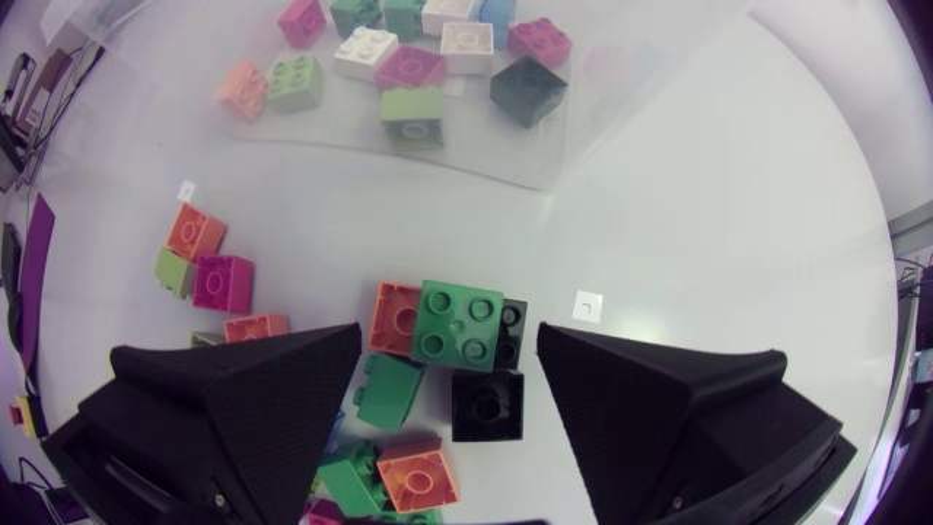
Check whether the width of the green brick is under 0.6 in. Answer yes or no. -> no
